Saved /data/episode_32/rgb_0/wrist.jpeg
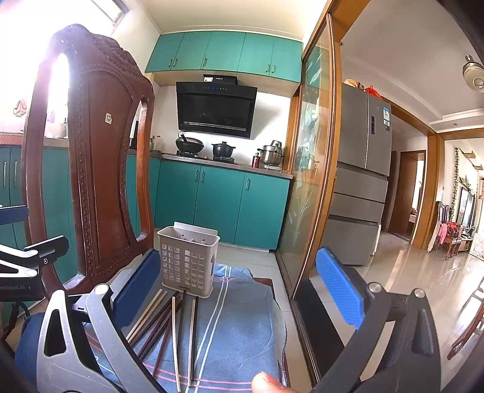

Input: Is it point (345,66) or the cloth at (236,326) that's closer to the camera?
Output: Going with the cloth at (236,326).
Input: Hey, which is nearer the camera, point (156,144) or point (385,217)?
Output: Point (156,144) is the nearer one.
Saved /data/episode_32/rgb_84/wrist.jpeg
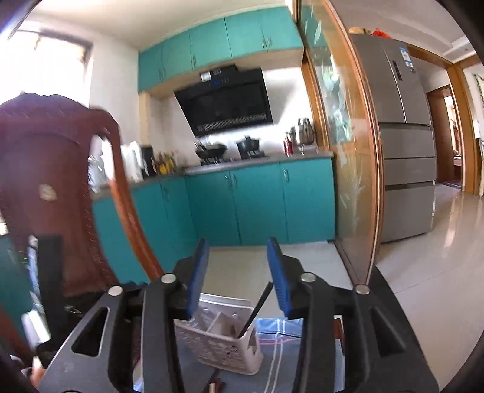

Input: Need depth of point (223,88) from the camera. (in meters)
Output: That's 1.60 meters.
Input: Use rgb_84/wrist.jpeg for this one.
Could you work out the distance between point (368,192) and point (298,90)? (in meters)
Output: About 1.52 meters apart.
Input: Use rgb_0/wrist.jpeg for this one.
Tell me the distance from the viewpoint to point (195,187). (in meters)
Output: The depth is 1.75 meters.
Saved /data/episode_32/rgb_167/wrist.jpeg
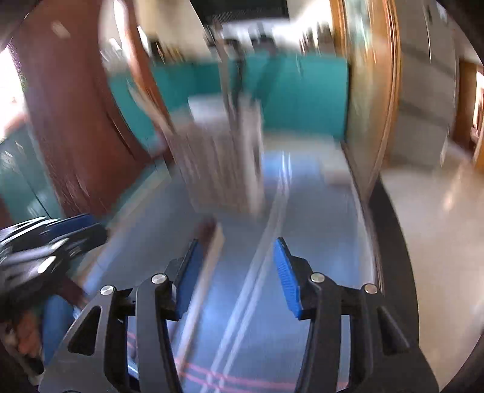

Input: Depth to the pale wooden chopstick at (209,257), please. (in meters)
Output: Somewhere near 0.24 meters.
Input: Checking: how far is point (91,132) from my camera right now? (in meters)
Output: 0.21 meters, roughly.
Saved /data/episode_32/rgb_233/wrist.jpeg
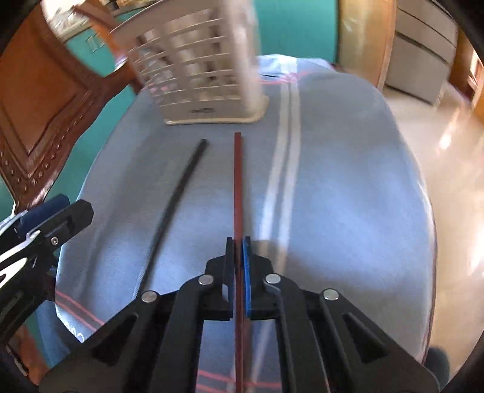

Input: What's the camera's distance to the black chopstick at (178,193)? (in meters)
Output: 0.16 meters from the camera.
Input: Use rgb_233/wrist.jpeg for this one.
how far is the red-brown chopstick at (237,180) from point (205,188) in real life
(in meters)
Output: Roughly 0.03 meters.
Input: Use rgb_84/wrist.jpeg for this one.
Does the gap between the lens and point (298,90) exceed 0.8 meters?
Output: Yes
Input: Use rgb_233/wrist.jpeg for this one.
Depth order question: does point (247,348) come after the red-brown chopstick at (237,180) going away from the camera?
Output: No
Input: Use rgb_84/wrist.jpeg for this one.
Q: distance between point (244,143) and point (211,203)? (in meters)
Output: My estimate is 0.64 meters.
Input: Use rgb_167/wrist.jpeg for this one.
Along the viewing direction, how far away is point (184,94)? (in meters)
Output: I'd say 1.30 meters.
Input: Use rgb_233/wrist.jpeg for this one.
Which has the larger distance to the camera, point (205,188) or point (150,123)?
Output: That's point (150,123).
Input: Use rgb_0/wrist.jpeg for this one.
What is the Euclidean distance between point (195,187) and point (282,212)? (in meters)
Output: My estimate is 0.87 meters.
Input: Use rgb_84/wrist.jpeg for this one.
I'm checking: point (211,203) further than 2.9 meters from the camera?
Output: No
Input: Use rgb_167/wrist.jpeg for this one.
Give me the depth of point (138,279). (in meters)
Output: It's roughly 0.22 meters from the lens.
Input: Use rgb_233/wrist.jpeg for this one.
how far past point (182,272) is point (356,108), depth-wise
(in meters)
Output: It's 0.03 meters deeper.
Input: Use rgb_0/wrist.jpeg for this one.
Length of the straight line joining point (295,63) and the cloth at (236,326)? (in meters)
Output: About 2.27 meters.
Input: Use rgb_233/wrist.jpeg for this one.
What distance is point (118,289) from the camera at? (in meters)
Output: Somewhere near 0.12 meters.
